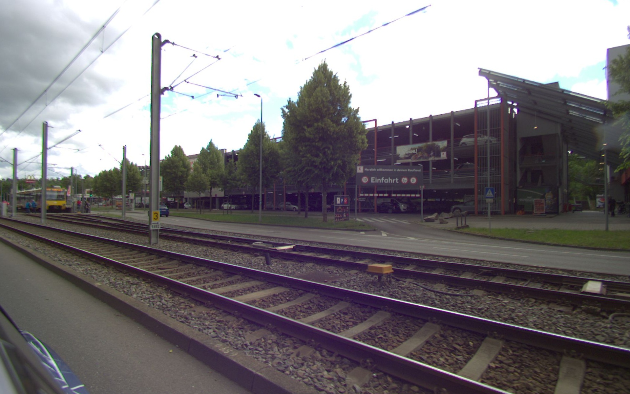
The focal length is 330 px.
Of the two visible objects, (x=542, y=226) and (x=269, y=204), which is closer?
(x=542, y=226)

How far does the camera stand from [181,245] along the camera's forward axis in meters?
11.3

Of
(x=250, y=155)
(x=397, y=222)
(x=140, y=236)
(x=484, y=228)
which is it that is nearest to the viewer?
(x=140, y=236)

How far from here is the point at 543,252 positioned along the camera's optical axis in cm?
1160

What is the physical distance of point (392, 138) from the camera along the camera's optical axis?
46.4 meters

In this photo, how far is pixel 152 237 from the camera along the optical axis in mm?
14341

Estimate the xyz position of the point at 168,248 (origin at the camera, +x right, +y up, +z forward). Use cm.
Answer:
(-451, -162, 1040)

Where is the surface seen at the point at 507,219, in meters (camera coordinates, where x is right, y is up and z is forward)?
(16.38, -1.93, 27.11)

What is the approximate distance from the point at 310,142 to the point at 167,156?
39823mm

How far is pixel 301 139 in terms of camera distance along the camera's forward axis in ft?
86.8

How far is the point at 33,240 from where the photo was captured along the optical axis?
1261 cm

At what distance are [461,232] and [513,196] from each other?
21070 millimetres

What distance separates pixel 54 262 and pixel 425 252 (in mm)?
9685

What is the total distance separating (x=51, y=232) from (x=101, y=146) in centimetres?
1930

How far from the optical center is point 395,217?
117 feet

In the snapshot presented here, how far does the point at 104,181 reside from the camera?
78349mm

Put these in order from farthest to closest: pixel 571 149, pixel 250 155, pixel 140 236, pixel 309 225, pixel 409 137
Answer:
1. pixel 571 149
2. pixel 409 137
3. pixel 250 155
4. pixel 309 225
5. pixel 140 236

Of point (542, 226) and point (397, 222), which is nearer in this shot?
point (542, 226)

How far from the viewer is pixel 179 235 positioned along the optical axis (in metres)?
15.5

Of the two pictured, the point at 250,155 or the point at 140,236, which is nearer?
the point at 140,236

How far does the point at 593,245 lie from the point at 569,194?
3600 centimetres

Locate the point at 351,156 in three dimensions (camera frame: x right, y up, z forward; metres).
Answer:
(3.36, 3.12, 26.62)

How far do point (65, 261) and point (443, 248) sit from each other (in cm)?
1122
